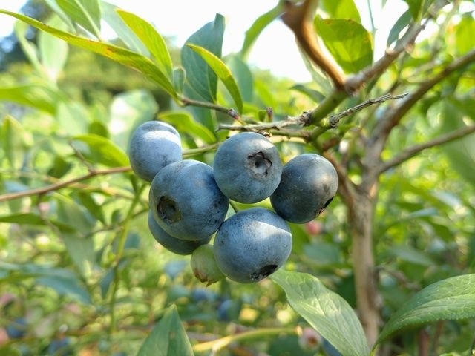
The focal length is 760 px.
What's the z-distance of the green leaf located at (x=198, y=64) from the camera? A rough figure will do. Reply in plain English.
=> In camera coordinates, the green leaf located at (x=198, y=64) has a depth of 184mm.
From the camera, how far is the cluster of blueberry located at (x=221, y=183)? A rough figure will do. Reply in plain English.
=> The scene depth at the cluster of blueberry located at (x=221, y=183) is 149mm.
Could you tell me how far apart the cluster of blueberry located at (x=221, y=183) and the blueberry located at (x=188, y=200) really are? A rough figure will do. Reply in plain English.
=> distance from the cluster of blueberry located at (x=221, y=183) to the blueberry located at (x=188, y=200) is roughly 7mm
